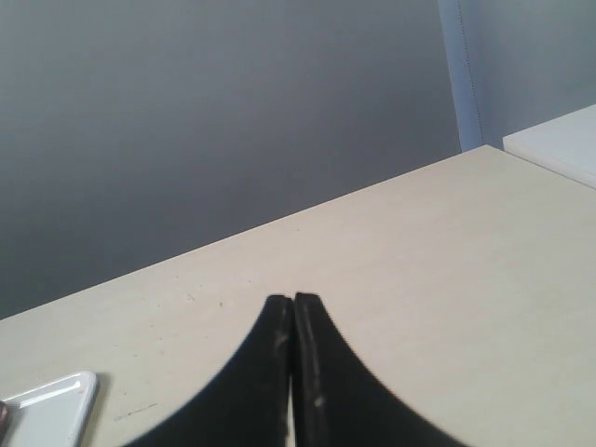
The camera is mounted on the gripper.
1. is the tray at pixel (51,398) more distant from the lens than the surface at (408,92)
no
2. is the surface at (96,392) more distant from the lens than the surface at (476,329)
yes
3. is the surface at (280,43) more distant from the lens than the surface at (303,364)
yes
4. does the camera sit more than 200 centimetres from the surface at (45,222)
no
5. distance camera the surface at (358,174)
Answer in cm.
about 94.4 centimetres
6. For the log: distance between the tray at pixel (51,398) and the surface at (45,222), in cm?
about 46.9 centimetres
